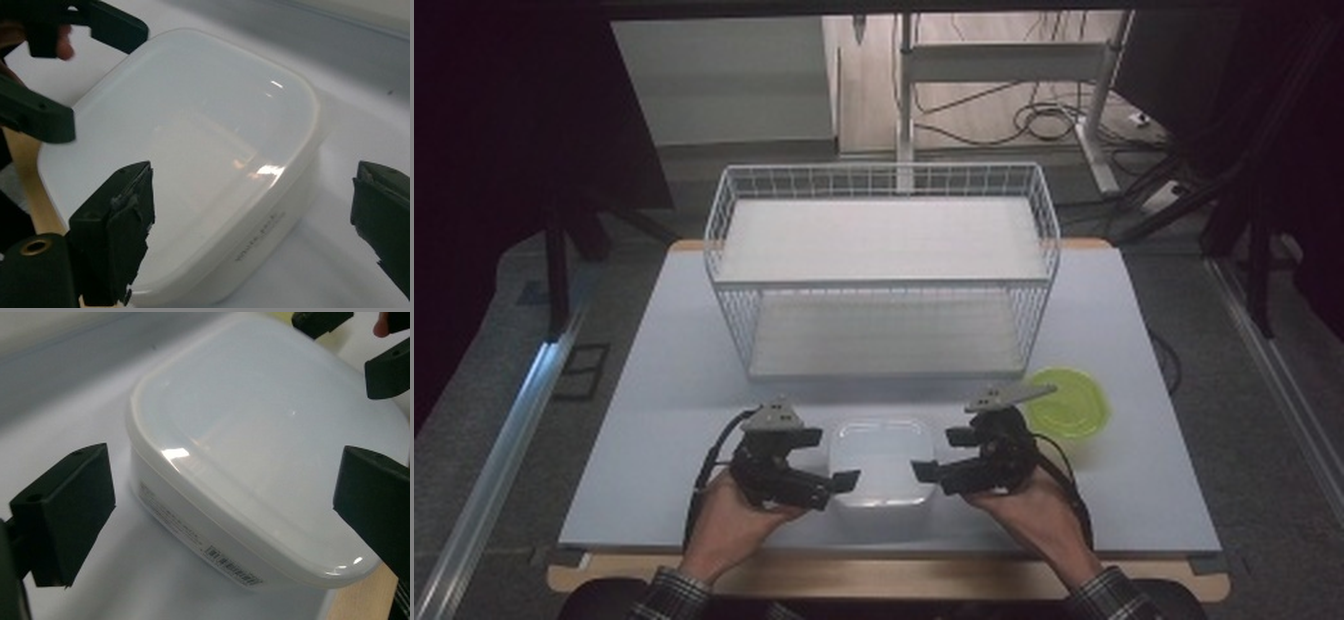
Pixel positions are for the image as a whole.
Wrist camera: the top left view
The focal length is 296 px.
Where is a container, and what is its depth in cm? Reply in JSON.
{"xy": [198, 136], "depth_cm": 12.9}
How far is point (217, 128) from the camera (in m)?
0.128
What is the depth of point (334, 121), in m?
0.181
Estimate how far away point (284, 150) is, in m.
0.112
